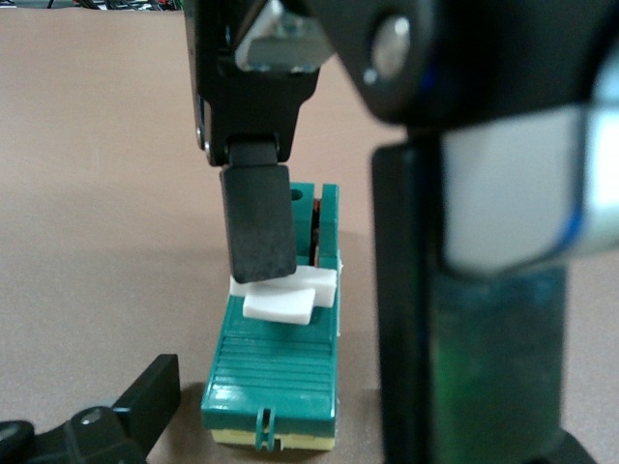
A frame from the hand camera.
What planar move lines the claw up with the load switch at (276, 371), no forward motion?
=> 0.1 inches to the left, 0.8 inches up
